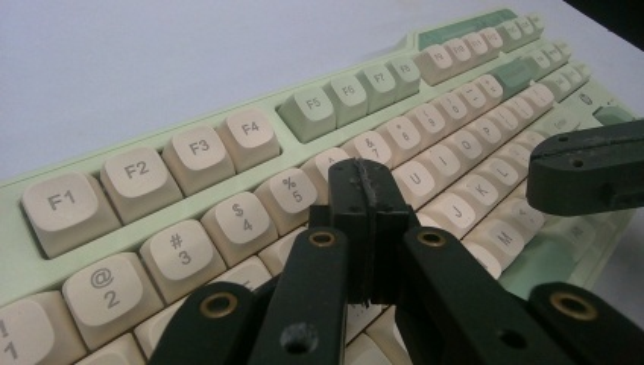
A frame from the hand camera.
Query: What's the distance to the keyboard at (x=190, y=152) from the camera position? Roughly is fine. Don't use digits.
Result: ten centimetres
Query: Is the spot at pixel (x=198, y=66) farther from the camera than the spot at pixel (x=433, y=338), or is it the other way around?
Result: the spot at pixel (x=198, y=66)
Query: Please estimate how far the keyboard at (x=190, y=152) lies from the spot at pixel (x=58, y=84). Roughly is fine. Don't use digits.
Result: ten centimetres
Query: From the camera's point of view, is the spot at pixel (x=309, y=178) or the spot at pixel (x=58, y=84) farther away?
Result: the spot at pixel (x=58, y=84)
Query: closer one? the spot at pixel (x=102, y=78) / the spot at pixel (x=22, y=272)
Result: the spot at pixel (x=22, y=272)
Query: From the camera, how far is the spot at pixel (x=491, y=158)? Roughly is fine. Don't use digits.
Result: fifteen centimetres
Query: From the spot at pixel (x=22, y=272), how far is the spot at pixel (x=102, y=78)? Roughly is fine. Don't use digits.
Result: eleven centimetres
